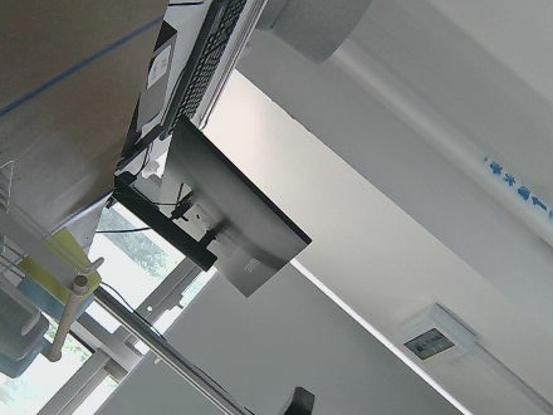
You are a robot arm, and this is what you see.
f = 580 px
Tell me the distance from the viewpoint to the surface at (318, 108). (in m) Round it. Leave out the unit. 2.47
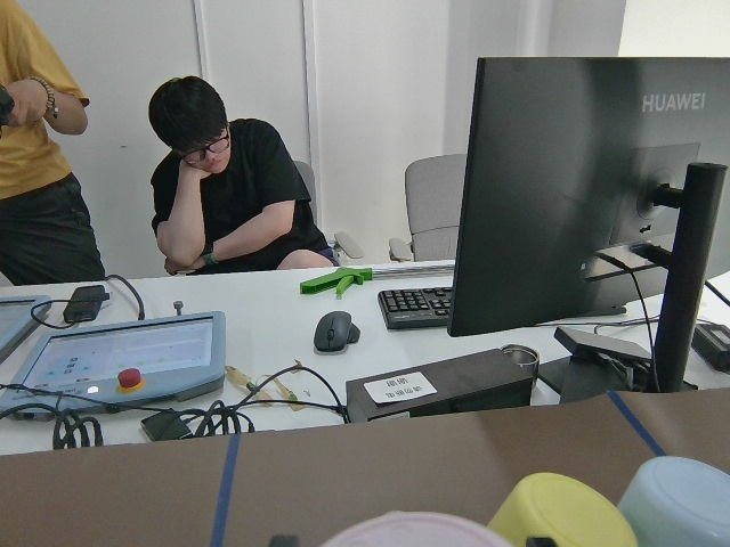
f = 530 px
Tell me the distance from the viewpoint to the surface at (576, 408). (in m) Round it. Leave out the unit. 0.56
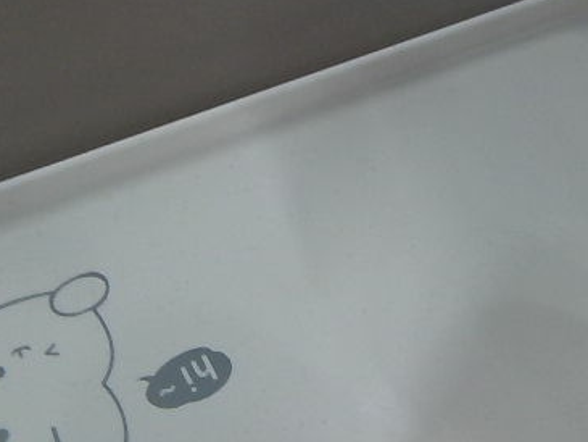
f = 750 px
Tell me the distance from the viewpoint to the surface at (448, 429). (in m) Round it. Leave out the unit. 0.26
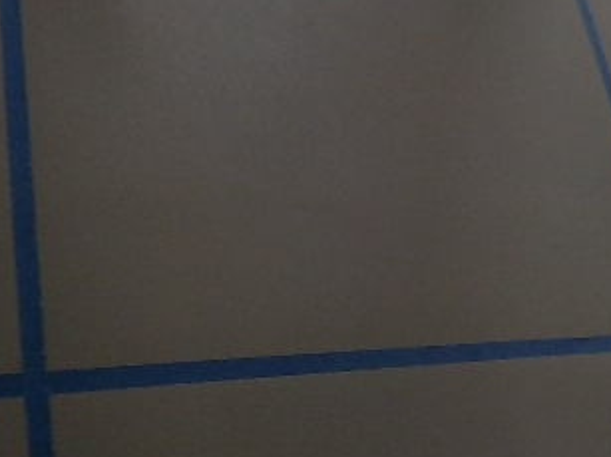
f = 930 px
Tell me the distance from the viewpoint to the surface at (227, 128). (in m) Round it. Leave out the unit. 0.50
